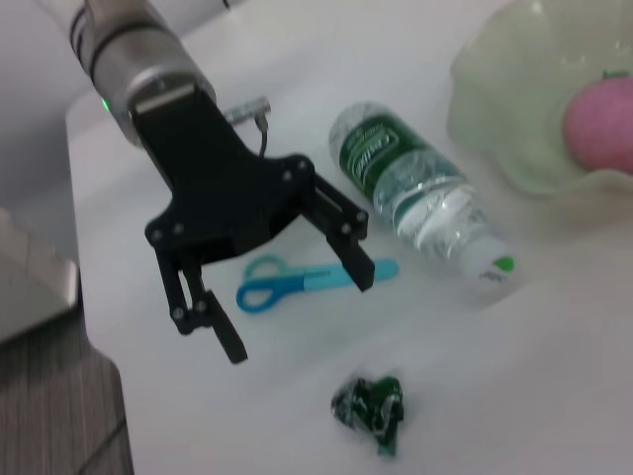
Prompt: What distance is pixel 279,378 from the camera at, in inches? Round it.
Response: 16 in.

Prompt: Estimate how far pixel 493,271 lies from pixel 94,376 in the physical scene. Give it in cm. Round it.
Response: 137 cm.

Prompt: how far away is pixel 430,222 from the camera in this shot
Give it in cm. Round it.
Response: 38 cm.

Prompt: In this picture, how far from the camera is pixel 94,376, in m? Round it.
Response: 1.50 m.

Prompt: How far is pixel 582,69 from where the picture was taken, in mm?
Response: 456 mm.

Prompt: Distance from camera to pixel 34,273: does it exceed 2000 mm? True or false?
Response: False.

